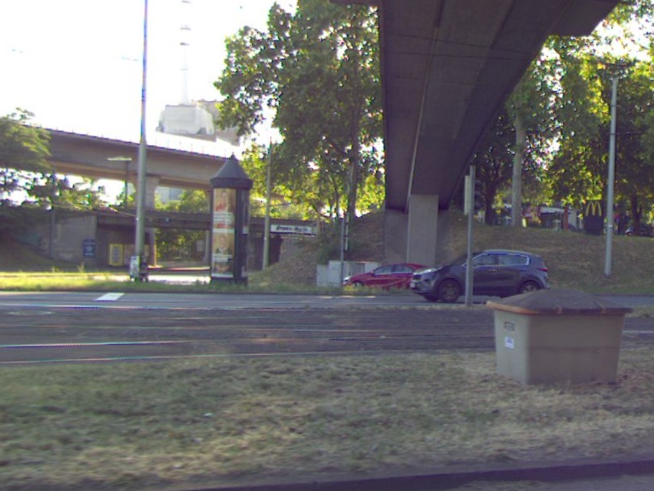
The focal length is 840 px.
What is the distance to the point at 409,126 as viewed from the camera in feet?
110

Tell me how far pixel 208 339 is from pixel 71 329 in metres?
1.98

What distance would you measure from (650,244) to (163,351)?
133ft

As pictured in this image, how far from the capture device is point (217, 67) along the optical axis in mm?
51242

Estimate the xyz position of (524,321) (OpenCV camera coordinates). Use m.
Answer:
(1.98, 0.73, 8.20)

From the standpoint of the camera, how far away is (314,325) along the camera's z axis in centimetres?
1261

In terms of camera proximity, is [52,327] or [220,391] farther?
[52,327]

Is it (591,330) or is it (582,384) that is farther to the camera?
(591,330)

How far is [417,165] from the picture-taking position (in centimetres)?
3689

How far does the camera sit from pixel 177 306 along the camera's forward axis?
15.4m

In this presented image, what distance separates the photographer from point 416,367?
28.3 feet

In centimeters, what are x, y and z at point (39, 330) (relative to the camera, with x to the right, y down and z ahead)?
(-362, 105, 1144)

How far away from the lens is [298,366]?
28.0ft

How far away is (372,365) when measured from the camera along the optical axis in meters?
8.61

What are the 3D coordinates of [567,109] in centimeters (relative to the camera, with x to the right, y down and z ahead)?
(1324, -722, 4474)

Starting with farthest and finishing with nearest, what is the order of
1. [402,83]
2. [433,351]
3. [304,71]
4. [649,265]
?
[304,71], [649,265], [402,83], [433,351]

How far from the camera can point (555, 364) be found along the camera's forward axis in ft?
27.4

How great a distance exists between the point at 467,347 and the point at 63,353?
4.50m

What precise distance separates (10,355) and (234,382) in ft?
8.59

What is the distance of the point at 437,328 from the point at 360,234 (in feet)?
114

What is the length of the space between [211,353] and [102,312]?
534 centimetres

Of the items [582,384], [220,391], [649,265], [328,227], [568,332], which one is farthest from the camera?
[328,227]

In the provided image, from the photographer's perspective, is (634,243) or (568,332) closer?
(568,332)
